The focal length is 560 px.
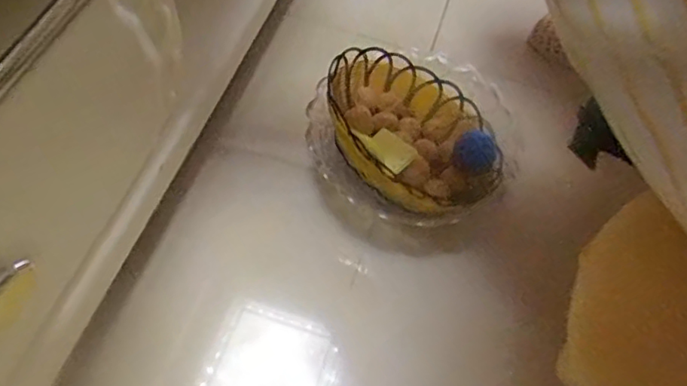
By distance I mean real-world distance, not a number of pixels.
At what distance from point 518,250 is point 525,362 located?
0.380ft

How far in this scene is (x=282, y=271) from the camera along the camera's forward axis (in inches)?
24.21

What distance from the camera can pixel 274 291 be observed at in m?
0.606

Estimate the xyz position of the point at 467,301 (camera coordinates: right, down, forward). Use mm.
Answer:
(131, 115, 595)

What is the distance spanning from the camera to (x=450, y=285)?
60.7cm

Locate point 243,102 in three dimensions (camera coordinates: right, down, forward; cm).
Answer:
(-12.8, -11.6, 72.2)

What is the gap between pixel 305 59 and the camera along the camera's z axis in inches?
29.99

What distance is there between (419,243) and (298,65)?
0.974ft

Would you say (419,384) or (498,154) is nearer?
(419,384)

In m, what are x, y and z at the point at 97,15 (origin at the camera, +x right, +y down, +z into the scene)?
(-0.175, -0.126, 0.401)

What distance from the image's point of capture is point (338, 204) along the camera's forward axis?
64.8cm

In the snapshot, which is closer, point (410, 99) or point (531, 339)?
point (531, 339)

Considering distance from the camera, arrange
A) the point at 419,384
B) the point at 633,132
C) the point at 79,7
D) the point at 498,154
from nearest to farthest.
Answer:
the point at 633,132 < the point at 79,7 < the point at 419,384 < the point at 498,154

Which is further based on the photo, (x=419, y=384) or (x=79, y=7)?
(x=419, y=384)

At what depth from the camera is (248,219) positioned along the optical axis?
63.4 centimetres

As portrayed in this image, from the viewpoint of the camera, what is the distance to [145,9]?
1.495 ft

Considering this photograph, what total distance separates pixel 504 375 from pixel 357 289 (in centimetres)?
17.1

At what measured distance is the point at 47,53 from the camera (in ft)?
1.212

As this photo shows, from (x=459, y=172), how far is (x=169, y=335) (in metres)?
0.354

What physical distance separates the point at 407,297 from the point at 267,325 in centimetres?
15.2

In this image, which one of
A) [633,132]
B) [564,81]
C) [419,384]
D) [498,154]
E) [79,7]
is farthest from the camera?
[564,81]

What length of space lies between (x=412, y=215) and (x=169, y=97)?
0.869 feet

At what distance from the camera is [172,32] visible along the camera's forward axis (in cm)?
50.8
